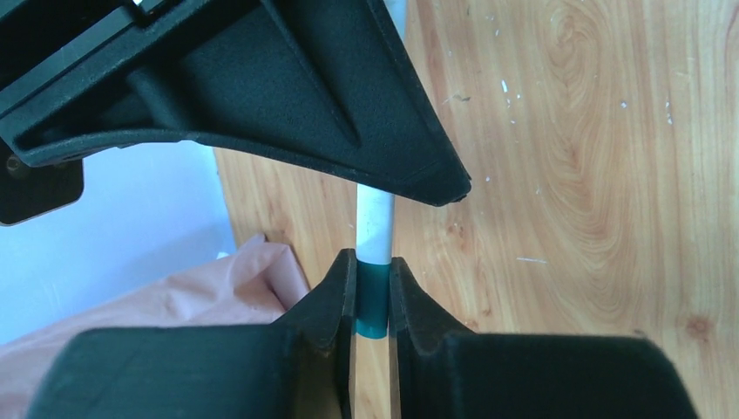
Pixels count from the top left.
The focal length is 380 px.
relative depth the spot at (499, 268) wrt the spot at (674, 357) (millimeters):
71
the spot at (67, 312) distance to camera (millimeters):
499
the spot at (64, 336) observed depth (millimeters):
368
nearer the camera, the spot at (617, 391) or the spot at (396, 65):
spot at (617, 391)
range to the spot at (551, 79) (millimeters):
253
